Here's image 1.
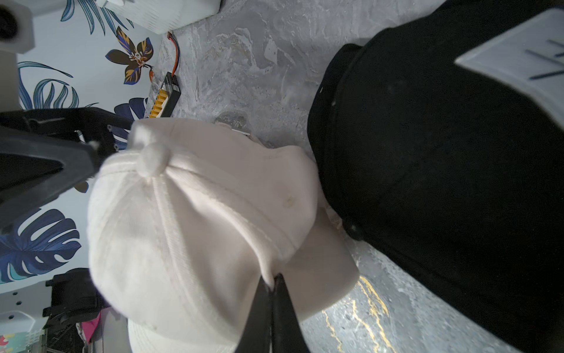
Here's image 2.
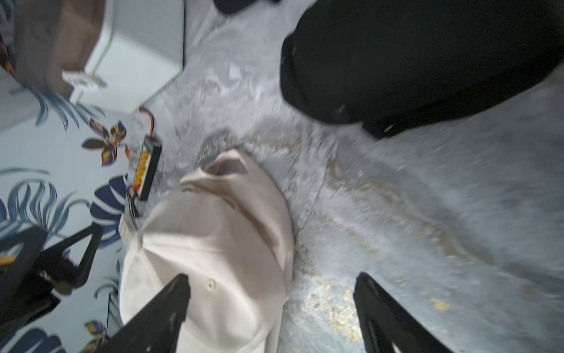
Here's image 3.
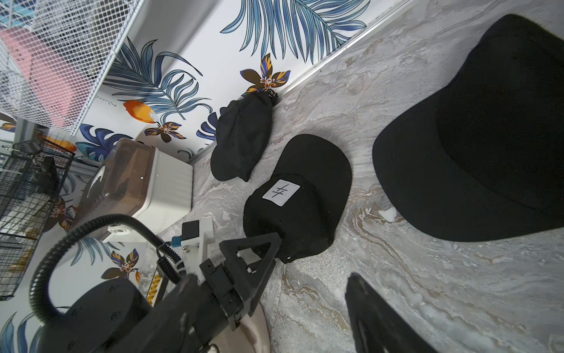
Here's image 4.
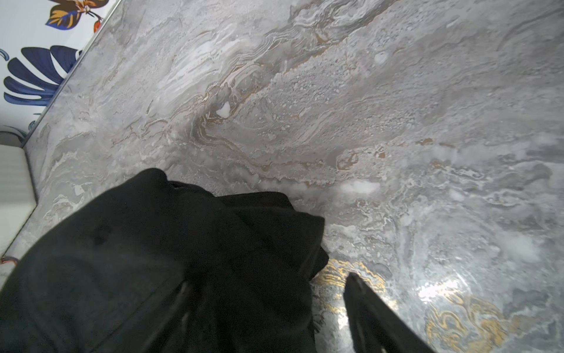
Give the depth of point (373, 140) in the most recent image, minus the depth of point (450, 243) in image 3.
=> -4.3 cm
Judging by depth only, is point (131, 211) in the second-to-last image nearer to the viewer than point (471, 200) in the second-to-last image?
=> Nope
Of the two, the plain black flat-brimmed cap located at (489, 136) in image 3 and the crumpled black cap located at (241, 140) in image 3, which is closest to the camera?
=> The plain black flat-brimmed cap
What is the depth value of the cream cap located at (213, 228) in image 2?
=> 19.1 cm
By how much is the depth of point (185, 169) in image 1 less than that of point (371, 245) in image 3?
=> 18.4 cm
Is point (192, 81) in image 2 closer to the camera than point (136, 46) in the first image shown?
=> Yep
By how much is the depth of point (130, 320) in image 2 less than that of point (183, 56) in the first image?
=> 35.4 cm
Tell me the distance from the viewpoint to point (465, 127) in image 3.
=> 20.8 cm
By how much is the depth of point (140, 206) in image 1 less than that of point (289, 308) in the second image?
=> 13.4 cm
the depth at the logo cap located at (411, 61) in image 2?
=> 11.8 cm
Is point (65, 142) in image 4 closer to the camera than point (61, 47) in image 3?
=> Nope
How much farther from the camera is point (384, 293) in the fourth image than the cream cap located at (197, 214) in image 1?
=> 8.5 cm
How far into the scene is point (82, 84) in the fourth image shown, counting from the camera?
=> 39.8 cm
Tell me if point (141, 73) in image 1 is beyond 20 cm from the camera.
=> Yep
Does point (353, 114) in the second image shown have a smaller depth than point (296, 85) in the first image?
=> Yep
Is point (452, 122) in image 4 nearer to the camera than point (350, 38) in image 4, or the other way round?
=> Point (452, 122) in image 4
